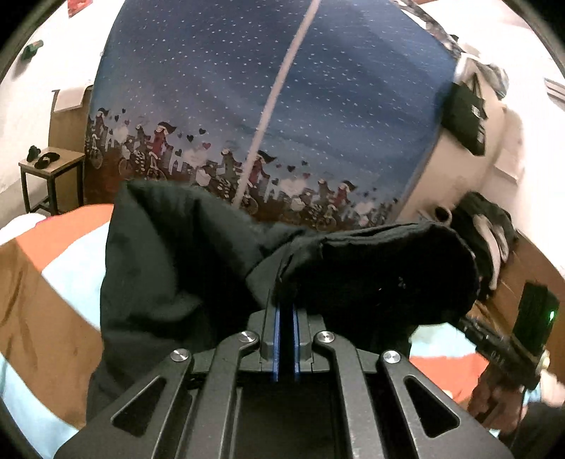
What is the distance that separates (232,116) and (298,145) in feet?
0.829

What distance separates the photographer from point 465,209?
3.311 feet

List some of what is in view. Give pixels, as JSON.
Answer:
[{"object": "bed", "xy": [43, 281]}, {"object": "dark padded jacket", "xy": [169, 254]}]

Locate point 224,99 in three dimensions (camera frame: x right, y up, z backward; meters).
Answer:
(-0.196, 0.452, -0.582)

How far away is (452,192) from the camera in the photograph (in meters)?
1.029

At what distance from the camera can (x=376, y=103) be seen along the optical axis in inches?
26.18

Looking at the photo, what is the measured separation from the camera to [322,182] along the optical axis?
2.679 feet

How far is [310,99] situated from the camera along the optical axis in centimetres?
63.5

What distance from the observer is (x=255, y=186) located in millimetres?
778

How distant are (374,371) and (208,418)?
0.058 metres

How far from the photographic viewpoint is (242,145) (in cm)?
68.1

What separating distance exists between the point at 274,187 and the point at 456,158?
1081 mm

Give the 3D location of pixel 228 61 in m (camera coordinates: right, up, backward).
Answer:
(-0.181, 0.575, -0.513)

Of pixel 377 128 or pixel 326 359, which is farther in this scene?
pixel 377 128

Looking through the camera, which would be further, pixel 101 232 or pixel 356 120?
pixel 356 120

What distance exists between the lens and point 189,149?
66.0cm

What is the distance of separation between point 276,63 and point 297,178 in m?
0.437

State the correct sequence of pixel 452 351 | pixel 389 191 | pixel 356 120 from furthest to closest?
pixel 389 191
pixel 356 120
pixel 452 351
